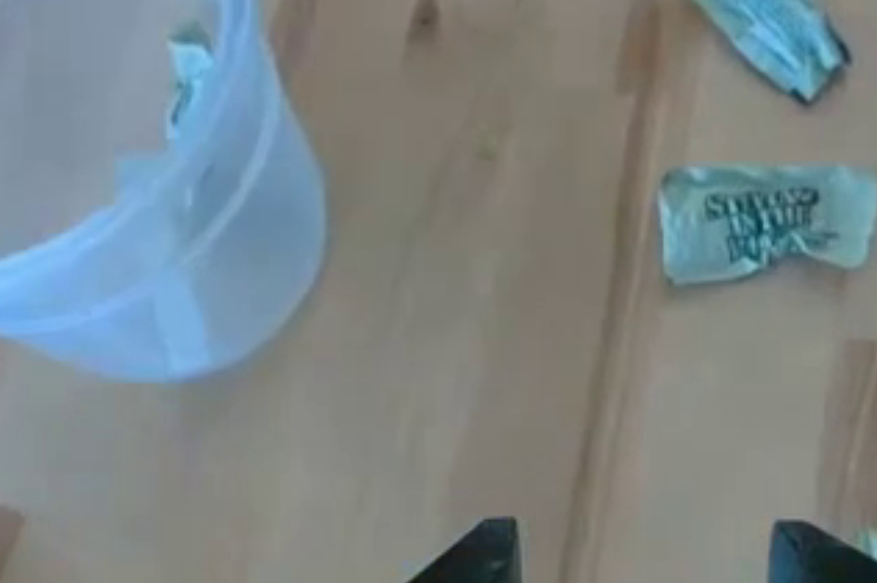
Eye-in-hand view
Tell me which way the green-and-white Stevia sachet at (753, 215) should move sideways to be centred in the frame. left
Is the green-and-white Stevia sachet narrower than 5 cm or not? yes
